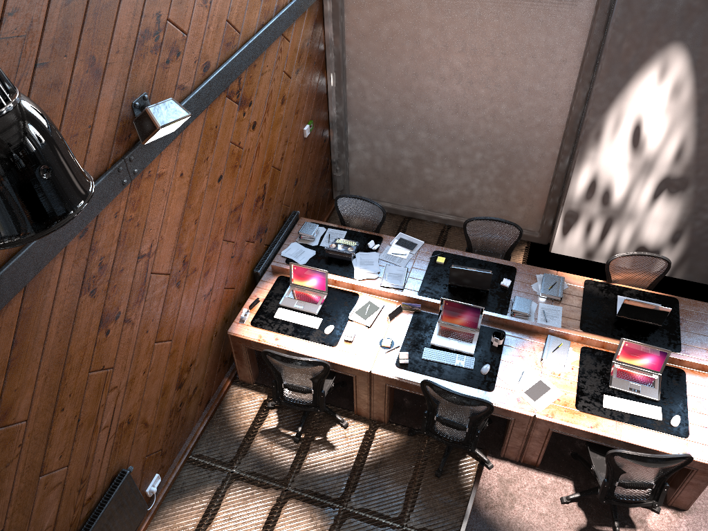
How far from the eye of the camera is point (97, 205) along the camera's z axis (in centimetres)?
361

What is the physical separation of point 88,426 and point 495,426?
346 cm

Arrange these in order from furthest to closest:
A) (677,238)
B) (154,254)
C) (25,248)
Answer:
(677,238) > (154,254) > (25,248)

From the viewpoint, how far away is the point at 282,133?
19.8 ft

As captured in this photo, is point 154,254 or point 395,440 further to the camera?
point 395,440

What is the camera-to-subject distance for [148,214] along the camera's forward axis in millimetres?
4206

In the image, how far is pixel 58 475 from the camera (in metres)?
3.88

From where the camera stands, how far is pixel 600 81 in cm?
565

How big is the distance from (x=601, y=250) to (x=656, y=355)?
210 centimetres

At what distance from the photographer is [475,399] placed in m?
4.61

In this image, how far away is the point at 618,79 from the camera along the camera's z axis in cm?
558

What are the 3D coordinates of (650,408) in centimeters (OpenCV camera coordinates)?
(235, 113, 487)

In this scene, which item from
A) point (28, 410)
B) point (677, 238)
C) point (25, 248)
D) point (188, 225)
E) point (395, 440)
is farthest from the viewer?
point (677, 238)

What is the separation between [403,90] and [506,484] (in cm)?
416

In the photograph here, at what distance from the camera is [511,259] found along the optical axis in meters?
7.24

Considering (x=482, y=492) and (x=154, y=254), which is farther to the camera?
(x=482, y=492)

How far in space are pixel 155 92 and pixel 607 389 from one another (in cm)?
412

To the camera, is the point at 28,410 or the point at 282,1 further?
the point at 282,1

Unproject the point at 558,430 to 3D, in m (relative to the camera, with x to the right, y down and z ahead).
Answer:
(1.63, 1.32, 4.89)

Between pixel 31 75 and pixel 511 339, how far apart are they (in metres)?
4.16

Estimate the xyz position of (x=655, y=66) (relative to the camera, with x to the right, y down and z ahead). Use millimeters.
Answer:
(2659, -1758, 5403)

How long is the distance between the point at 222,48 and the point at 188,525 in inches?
150

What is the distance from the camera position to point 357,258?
619 cm
